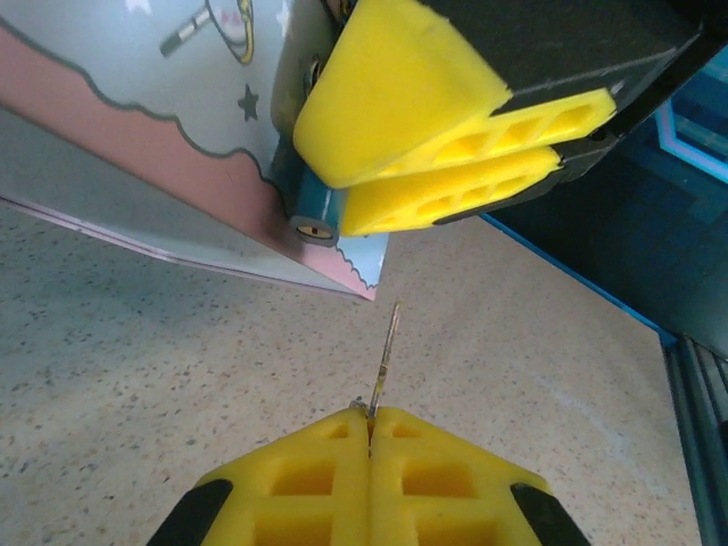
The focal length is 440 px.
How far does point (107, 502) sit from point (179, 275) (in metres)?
0.15

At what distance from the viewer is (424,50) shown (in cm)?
7.9

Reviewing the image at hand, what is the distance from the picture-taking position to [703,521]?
31.7 cm

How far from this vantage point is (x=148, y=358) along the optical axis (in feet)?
0.76

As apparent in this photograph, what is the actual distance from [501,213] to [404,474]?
703 millimetres

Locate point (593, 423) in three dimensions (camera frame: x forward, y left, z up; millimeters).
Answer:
(358, -187, -123)

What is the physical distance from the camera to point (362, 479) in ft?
0.21

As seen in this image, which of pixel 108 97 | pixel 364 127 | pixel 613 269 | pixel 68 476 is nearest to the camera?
pixel 108 97

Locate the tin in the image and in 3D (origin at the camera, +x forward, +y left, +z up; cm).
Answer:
[137, 91], at (6.7, 3.5, 2.8)

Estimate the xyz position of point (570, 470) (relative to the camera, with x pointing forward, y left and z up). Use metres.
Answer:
(0.300, -0.141, -0.135)

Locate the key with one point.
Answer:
(385, 357)

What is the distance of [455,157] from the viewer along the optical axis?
3.66 inches

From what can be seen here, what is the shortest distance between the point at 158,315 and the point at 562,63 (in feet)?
0.80

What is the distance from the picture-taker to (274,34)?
0.302 feet

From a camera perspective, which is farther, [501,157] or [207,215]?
[501,157]

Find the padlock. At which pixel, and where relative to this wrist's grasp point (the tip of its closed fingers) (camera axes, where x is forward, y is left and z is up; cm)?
(307, 211), offset (0.0, 1.3, 4.7)

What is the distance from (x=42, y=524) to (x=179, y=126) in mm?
165

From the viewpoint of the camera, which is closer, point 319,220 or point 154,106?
point 154,106

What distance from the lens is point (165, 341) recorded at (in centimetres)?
24.5

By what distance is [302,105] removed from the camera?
0.347 feet
